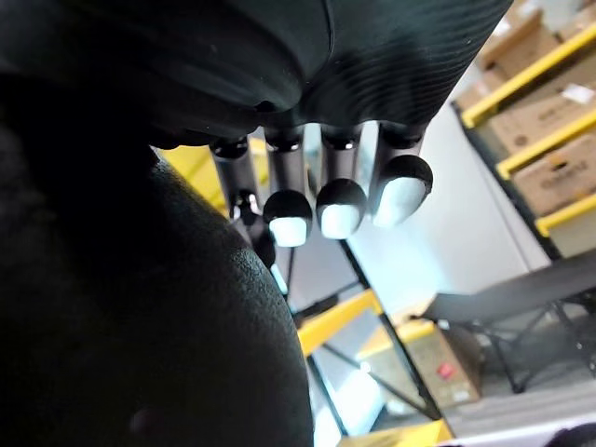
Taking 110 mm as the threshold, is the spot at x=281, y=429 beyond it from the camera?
nope
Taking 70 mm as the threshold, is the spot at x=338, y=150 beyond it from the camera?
yep
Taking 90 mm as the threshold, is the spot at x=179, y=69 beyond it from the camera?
nope
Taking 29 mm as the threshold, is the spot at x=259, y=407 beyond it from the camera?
yep
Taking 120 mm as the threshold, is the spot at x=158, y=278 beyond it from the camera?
nope
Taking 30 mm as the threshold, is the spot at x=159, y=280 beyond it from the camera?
yep
